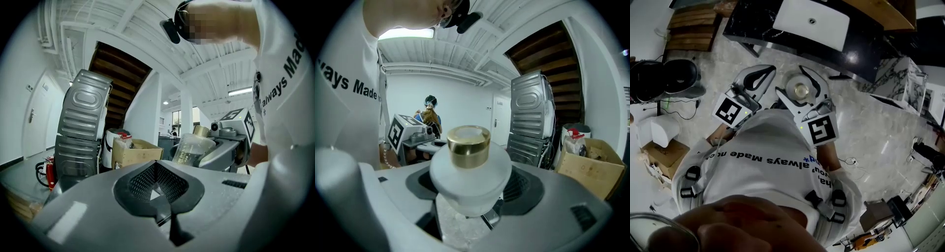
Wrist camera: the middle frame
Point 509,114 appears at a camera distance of 3.12 m.
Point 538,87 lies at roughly 0.66 m from the camera.
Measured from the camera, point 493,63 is 1.59 m away.
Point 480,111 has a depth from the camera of 2.49 m.
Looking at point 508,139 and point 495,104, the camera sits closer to point 508,139.
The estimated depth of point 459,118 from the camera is 2.20 m.
